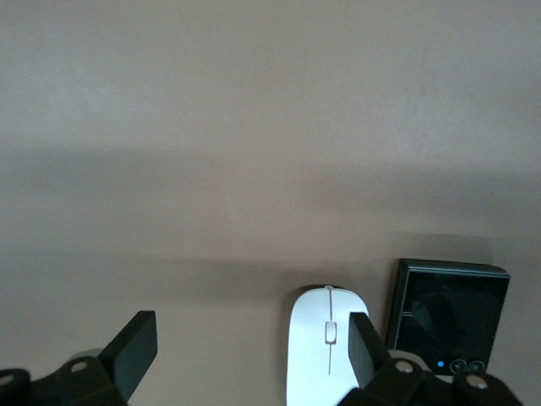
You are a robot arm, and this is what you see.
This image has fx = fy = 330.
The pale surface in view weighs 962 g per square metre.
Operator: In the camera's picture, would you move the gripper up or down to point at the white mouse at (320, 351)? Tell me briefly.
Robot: That's a move down.
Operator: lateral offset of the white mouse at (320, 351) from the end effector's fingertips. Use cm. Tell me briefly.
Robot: 4.3 centimetres to the right, roughly.
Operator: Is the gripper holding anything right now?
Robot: No, nothing appears to be held.
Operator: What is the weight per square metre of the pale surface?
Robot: It weighs 962 g per square metre.
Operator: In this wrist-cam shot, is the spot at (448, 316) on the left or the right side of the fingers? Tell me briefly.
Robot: Pretty sure it's right.
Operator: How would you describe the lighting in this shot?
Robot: The lighting is dim and soft, with faint shadows across the surface.
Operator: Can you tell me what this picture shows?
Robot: A white computer mouse and a glossy black square device with a small blue light sit on a plain greyish surface, with two dark gripper fingers at the bottom edge.
